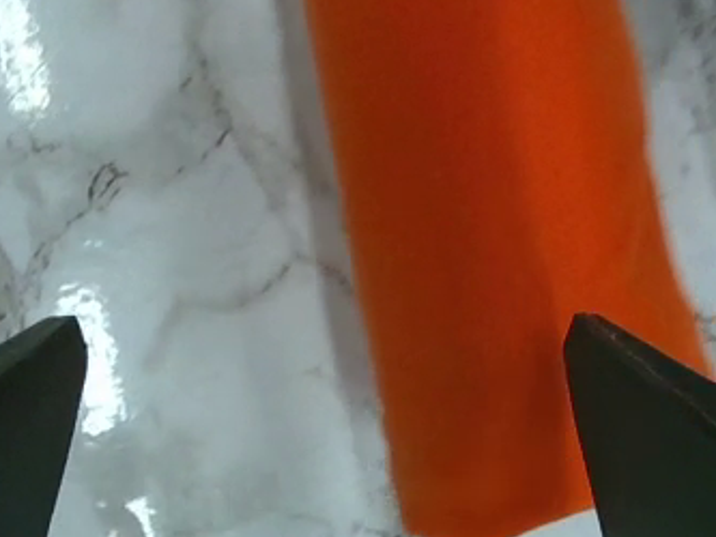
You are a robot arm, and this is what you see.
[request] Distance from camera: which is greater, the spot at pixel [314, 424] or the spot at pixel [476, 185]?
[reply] spot at pixel [314, 424]
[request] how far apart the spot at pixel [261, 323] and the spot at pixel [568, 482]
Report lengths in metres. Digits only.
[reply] 0.106
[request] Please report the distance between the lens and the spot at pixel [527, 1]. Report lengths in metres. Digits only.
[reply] 0.156
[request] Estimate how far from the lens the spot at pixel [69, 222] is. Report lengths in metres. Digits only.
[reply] 0.238
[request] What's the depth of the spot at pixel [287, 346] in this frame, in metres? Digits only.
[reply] 0.248
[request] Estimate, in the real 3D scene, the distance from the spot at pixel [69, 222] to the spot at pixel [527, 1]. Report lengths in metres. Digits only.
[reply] 0.145
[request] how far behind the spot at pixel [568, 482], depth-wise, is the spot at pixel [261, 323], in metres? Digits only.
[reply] 0.075
